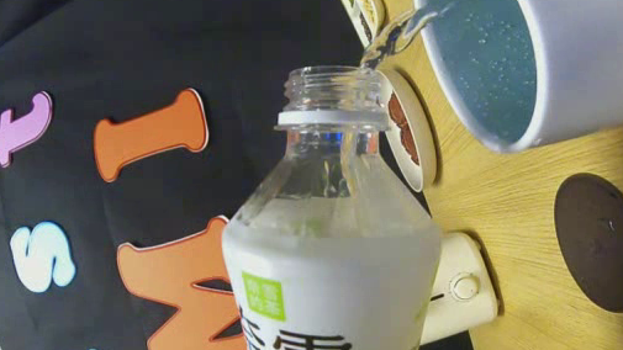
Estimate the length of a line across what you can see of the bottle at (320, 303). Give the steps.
Physical size ≈ 4.8 cm
Edge pixels: (242, 317), (430, 284)
Size in pixels = √((430 − 242)² + (317 − 284)²) = 191 px
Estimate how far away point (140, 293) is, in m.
0.78
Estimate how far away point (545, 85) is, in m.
0.07
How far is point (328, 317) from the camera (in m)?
0.09
